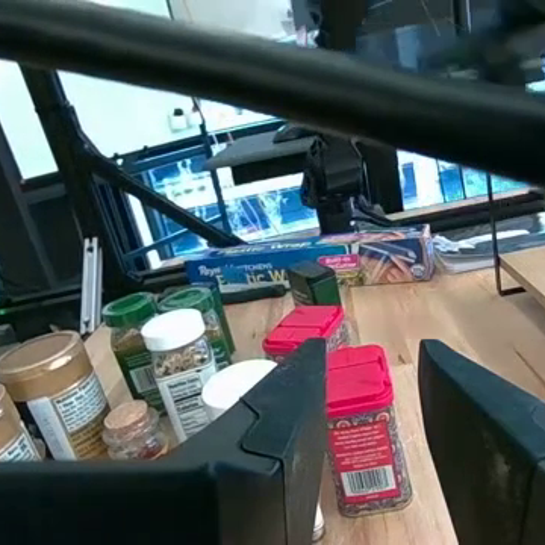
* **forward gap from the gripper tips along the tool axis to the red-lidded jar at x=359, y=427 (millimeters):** 129
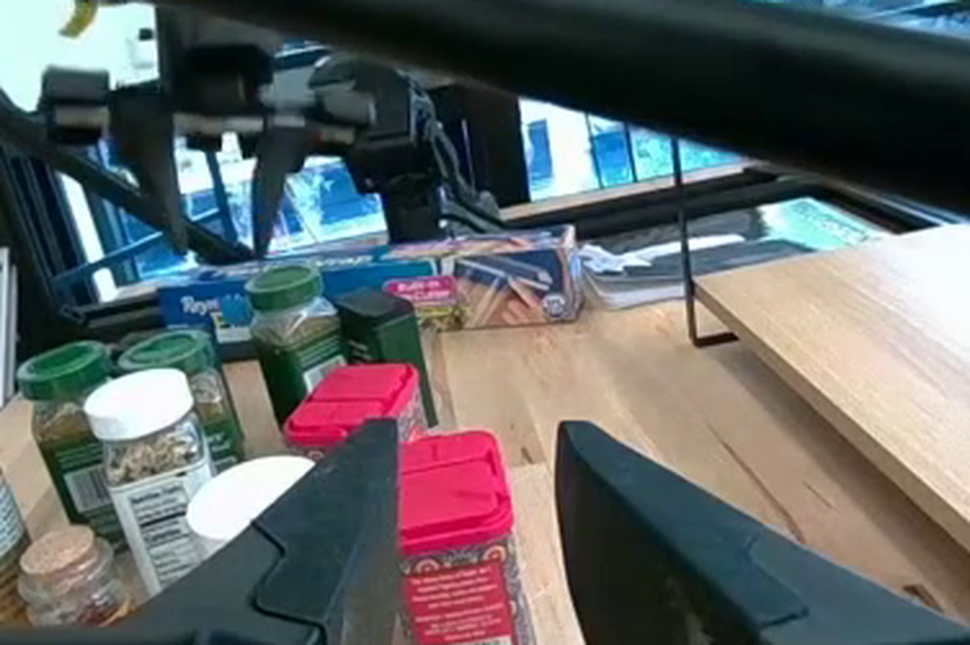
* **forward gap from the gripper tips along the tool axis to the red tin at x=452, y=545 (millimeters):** 129
